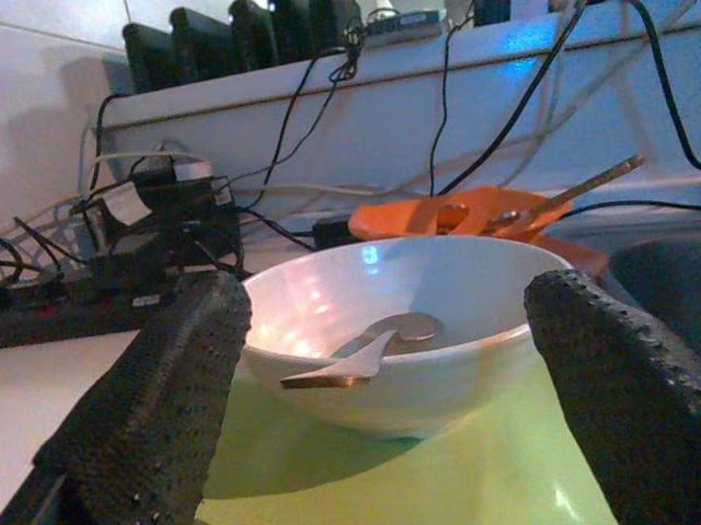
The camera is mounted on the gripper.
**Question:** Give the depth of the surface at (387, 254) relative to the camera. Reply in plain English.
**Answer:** 28.6 centimeters from the camera.

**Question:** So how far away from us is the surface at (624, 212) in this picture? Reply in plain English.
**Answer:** 51.4 centimeters.

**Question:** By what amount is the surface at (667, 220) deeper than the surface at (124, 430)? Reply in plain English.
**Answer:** By about 41.8 centimeters.

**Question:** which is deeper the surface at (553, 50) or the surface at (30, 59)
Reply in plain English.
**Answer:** The surface at (30, 59) is further away.

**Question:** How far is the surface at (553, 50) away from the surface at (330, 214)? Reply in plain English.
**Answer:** Roughly 32.2 centimeters in a straight line.

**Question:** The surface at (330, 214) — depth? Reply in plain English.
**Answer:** I'd say 60.7 centimeters.

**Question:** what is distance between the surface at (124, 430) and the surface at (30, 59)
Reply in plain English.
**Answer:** The distance is about 71.8 centimeters.

